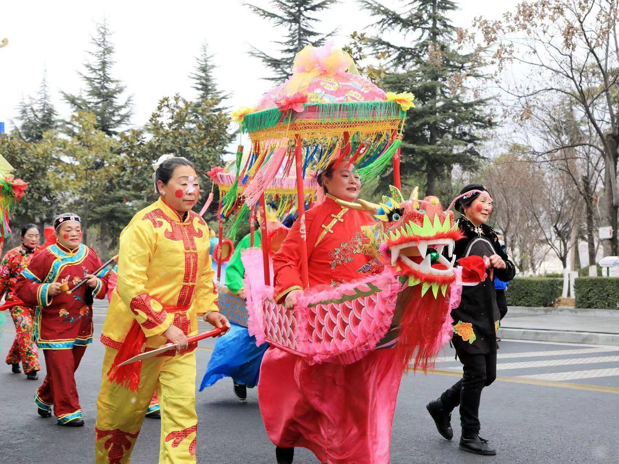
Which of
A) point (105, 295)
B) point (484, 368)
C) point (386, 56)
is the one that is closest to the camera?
point (484, 368)

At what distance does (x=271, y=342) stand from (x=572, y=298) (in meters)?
15.9

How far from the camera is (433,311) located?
3221 millimetres

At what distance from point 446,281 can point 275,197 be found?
171 inches

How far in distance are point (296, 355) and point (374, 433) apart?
0.70 m

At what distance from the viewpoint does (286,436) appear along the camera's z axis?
4317 mm

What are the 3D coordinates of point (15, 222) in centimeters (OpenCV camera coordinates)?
(-1411, -48, 3293)

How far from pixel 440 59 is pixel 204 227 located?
1844 cm

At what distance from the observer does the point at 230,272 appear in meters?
6.45

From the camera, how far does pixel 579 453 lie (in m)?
4.79

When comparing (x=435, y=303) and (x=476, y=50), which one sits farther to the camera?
(x=476, y=50)

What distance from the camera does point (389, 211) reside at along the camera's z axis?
11.0 feet

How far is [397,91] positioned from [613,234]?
28.2 feet

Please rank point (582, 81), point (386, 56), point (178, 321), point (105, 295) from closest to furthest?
point (178, 321) → point (105, 295) → point (582, 81) → point (386, 56)

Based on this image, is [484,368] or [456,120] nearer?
[484,368]

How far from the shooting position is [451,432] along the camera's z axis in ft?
17.3

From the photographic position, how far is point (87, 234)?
32.5m

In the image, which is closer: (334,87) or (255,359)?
(334,87)

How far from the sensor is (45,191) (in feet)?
86.0

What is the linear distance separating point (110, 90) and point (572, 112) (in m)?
27.8

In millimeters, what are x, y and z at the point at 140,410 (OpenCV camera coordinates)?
(-960, 1017, 3891)

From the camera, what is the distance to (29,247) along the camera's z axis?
27.5 feet

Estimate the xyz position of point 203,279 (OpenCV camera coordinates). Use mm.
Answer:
(-633, 283, 4094)
